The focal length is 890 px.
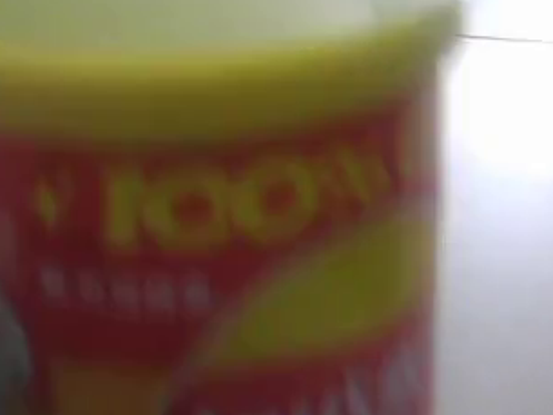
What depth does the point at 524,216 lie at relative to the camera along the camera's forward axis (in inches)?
17.04

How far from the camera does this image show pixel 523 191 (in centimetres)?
45.4

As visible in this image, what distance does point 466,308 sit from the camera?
37.5 cm

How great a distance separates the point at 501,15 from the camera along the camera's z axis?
26.56 inches

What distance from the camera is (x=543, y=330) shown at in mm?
361

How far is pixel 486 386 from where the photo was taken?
0.34m

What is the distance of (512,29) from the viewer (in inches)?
25.53

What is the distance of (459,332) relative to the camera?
363 mm
